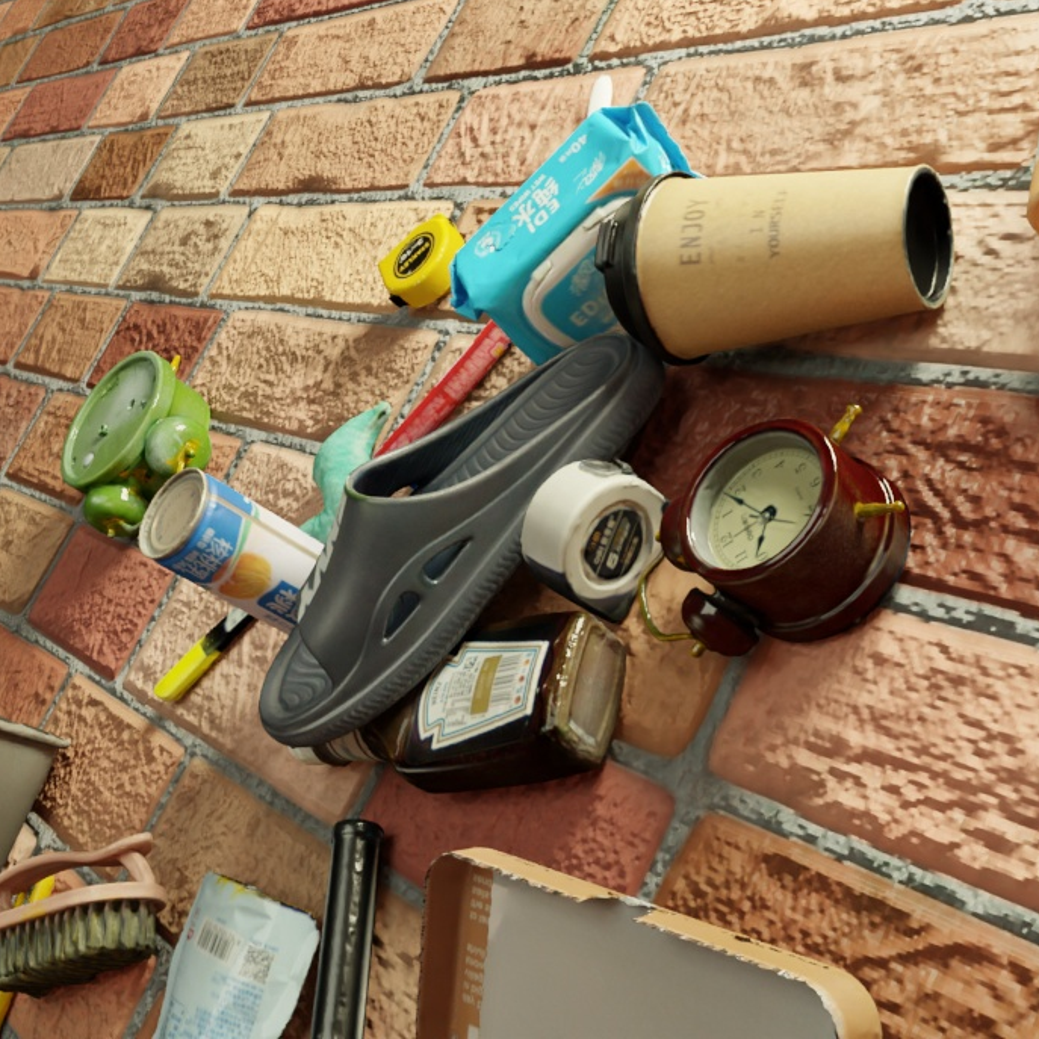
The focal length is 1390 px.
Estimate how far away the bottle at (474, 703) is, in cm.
67.0
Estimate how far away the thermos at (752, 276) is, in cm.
63.1
